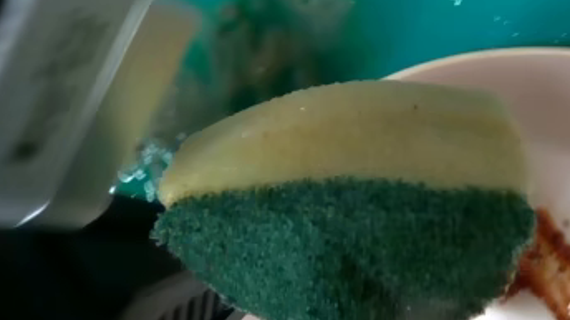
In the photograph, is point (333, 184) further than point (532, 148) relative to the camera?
No

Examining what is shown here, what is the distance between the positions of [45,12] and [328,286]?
5.3cm

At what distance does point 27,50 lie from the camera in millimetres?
78

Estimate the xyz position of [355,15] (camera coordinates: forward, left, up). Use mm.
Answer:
(155, -21, 42)

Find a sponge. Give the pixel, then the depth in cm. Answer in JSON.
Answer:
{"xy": [347, 246], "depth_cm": 7.0}

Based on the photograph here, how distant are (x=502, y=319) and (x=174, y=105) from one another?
133mm

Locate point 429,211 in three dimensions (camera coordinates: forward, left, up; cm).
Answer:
(6.9, -1.9, -0.7)

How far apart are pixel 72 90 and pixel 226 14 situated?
4.04 inches

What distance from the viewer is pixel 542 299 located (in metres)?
0.13

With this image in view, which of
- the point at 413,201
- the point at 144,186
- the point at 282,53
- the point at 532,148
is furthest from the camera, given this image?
the point at 144,186

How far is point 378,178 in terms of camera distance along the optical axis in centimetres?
7.0

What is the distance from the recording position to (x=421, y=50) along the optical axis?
14.6cm

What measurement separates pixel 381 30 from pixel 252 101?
0.05 meters

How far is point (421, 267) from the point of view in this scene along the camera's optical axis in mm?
70

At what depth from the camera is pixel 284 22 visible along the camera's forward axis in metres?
0.17

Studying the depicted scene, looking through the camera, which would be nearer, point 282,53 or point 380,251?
point 380,251

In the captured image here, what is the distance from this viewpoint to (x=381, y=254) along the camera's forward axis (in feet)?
0.23

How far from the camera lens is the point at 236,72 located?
0.18 m
